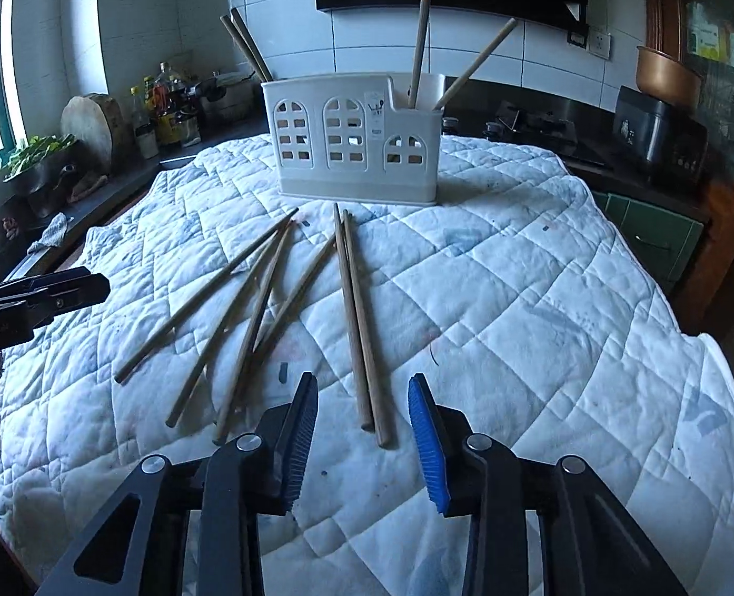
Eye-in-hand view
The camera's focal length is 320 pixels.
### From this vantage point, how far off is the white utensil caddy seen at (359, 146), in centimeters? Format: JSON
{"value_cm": 30.8}

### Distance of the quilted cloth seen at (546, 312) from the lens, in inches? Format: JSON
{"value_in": 8.5}

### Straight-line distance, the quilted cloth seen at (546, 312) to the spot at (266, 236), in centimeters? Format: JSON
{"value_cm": 25.0}

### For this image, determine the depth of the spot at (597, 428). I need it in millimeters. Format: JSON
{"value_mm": 144}

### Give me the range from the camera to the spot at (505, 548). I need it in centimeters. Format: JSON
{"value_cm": 4.2}

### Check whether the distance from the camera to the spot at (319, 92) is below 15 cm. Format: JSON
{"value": false}

